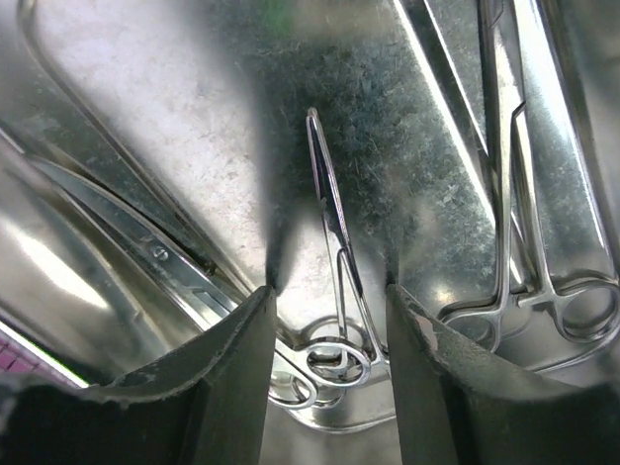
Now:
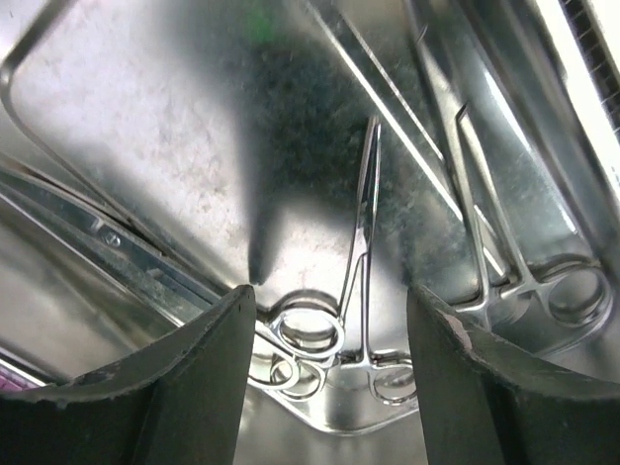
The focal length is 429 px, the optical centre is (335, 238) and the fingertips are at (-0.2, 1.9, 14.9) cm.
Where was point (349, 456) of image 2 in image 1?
[338, 453]
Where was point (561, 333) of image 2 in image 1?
[568, 347]
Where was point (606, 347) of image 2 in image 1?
[613, 364]
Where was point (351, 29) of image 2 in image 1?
[423, 3]
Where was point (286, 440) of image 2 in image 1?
[273, 436]
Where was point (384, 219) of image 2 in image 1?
[417, 210]
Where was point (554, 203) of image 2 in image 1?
[587, 215]
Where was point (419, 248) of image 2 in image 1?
[446, 246]
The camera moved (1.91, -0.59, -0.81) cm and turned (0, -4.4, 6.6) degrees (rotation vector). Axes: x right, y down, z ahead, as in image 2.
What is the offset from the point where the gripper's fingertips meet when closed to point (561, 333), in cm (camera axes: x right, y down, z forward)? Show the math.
Same point in image 1: (568, 347)
Lens distortion: small
With the camera's turn undone = (568, 347) rotated by (0, 4.4, -6.6) degrees = (624, 321)
Shift in x = 624 - 561 = 63 px
Pixels from centre = 624 - 335 = 289 px
Depth = (focal length × move right - pixels from centre × move ahead) / shift = (429 × 1.91 - 289 × (-0.81)) / 63 = (819.39 - (-234.09)) / 63 = 1053.48 / 63 = 16.7 cm
Right of the camera = (x - centre x) × depth / focal length = (561 - 335) × 16.7 / 429 = 8.8 cm
Down from the camera = (y - centre y) × depth / focal length = (333 - 238) × 16.7 / 429 = 3.7 cm
Offset = (right, down, depth) - fingertips = (8.8, 3.7, 16.7) - (-0.2, 1.9, 14.9) = (9.0, 1.8, 1.8) cm
Between the fingers? no
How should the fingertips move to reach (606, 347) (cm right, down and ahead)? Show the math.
Same point in image 1: (613, 364)
Lens distortion: small
With the camera's turn undone = (613, 364) rotated by (0, 4.4, -6.6) degrees = (676, 335)
Shift in x = 676 - 606 = 70 px
Pixels from centre = 676 - 335 = 341 px
Depth = (focal length × move right - pixels from centre × move ahead) / shift = (429 × 1.91 - 341 × (-0.81)) / 70 = (819.39 - (-276.21)) / 70 = 1095.6 / 70 = 15.7 cm
Right of the camera = (x - centre x) × depth / focal length = (606 - 335) × 15.7 / 429 = 9.9 cm
Down from the camera = (y - centre y) × depth / focal length = (347 - 238) × 15.7 / 429 = 4.0 cm
Offset = (right, down, depth) - fingertips = (9.9, 4.0, 15.7) - (-0.2, 1.9, 14.9) = (10.1, 2.1, 0.8) cm
Between the fingers? no
